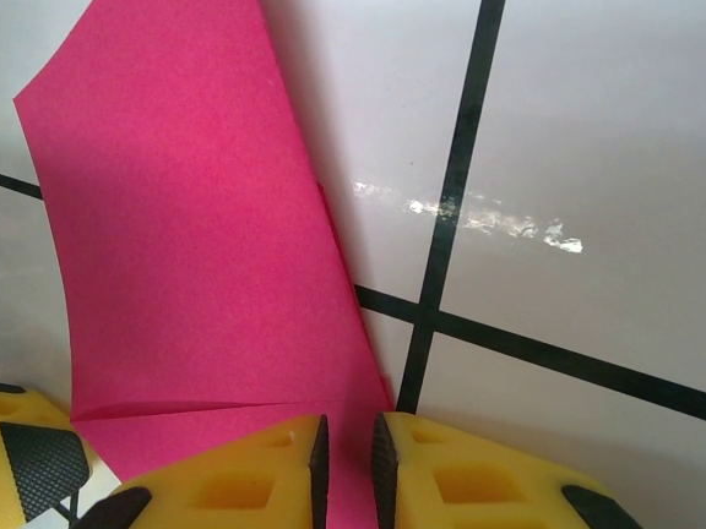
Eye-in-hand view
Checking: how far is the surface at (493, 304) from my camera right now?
3.2 inches
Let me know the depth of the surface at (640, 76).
2.7 inches
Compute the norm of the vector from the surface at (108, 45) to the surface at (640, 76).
4.6 inches
